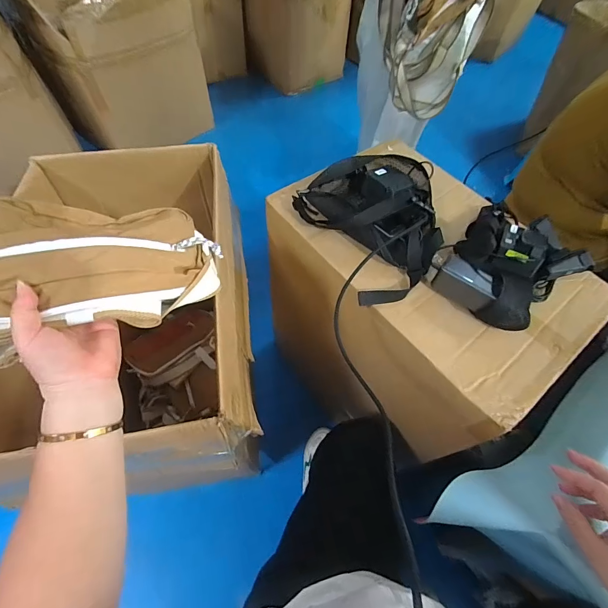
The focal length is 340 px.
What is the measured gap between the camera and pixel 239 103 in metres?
2.312

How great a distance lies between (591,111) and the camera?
688 mm

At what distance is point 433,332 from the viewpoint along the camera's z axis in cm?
57.4

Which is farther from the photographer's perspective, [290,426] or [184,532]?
[290,426]

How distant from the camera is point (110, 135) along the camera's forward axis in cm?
157.9

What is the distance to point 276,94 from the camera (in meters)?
2.399

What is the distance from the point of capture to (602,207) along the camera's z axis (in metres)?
0.689

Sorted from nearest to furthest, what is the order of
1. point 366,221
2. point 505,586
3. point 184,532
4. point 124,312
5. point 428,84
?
point 124,312 → point 366,221 → point 505,586 → point 184,532 → point 428,84

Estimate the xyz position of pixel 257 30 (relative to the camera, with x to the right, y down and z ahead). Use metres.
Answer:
(-0.298, -1.743, 2.146)

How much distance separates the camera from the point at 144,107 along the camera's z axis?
160.2cm

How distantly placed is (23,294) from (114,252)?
8.8 cm

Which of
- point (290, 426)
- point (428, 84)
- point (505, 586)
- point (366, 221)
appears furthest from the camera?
point (290, 426)

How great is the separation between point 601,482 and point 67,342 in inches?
22.25

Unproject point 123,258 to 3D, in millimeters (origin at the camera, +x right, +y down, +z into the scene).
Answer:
(-192, -48, 358)

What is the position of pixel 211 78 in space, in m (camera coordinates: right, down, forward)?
(-0.602, -1.461, 2.182)

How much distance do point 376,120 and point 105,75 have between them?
114.8 centimetres

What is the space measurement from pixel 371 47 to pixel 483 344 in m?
1.206

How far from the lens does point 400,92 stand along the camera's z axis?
1.146m

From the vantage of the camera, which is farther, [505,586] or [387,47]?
[387,47]

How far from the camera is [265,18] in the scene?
80.00 inches

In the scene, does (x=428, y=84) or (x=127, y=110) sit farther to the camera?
(x=127, y=110)

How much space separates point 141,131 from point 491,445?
6.469 feet

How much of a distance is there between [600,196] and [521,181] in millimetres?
220
